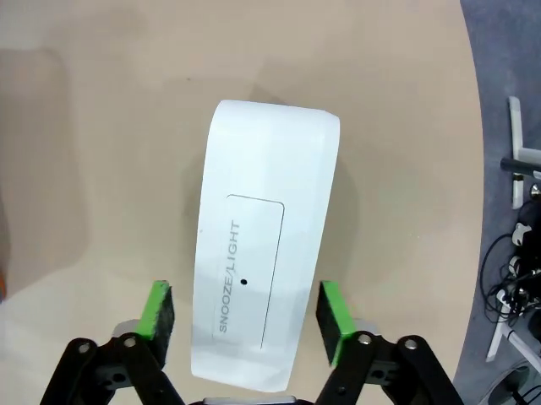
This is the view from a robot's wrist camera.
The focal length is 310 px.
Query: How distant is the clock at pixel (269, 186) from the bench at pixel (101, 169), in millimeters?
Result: About 132 mm
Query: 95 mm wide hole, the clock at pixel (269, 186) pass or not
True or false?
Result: True
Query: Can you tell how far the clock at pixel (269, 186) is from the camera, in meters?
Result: About 0.107 m
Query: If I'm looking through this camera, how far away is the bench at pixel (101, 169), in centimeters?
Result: About 17.7 cm
